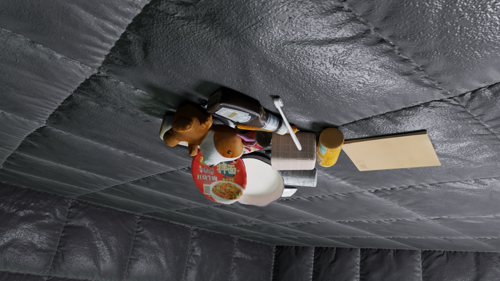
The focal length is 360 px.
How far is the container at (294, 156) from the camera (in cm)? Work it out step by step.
Edge pixels: (271, 151), (316, 151)
Actual size across the line of sight ≈ 11.7 cm
Size in the image = 316 - 271 = 45 px
Distance = focal length · actual size / size in the image = 360 · 11.7 / 45 = 93.6 cm
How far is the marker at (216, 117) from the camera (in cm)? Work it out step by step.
Edge pixels: (201, 101), (234, 127)
Actual size across the line of sight ≈ 10.2 cm
Size in the image = √((234 - 201)² + (127 - 101)²) = 42 px
Distance = focal length · actual size / size in the image = 360 · 10.2 / 42 = 87.4 cm
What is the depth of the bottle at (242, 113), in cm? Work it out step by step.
Edge pixels: (207, 101), (288, 132)
Actual size across the line of sight ≈ 19.7 cm
Size in the image = √((288 - 207)² + (132 - 101)²) = 87 px
Distance = focal length · actual size / size in the image = 360 · 19.7 / 87 = 81.5 cm
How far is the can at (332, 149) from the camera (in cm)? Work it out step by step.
Edge pixels: (333, 127), (326, 167)
Actual size across the line of sight ≈ 10.3 cm
Size in the image = √((333 - 326)² + (167 - 127)²) = 41 px
Distance = focal length · actual size / size in the image = 360 · 10.3 / 41 = 90.4 cm
